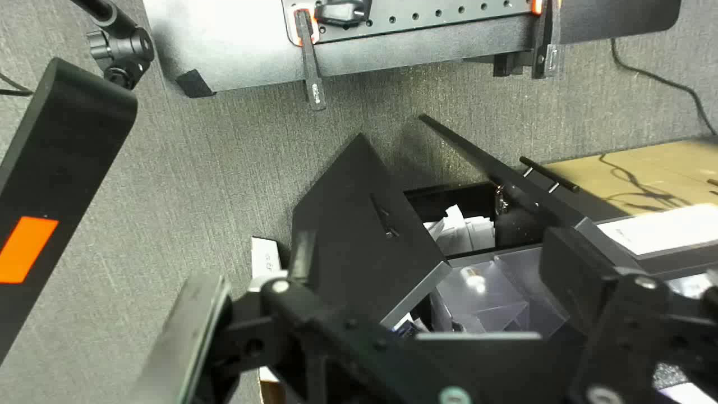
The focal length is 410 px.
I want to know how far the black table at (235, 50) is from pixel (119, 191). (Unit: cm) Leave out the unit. 101.9
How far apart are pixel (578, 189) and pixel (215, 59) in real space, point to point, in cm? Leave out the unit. 94.8
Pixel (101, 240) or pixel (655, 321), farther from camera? pixel (101, 240)
